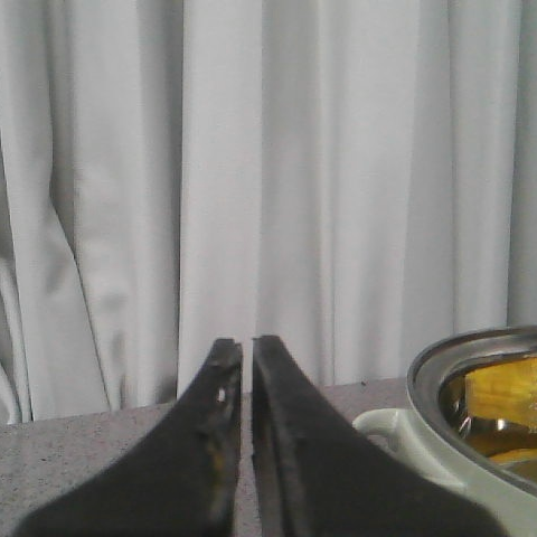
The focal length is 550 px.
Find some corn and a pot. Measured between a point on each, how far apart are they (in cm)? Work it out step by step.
Corn: at (526, 392), depth ≈ 39.6 cm
Pot: at (429, 435), depth ≈ 27.3 cm
Difference across the image ≈ 11.0 cm
Depth difference = 39.6 - 27.3 = 12.3 cm
Total distance = √(difference across the image² + depth difference²) = √(11.0² + 12.3²) = 16.5 cm
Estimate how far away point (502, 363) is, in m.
0.393
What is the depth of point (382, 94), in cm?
58.1
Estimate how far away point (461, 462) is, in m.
0.249
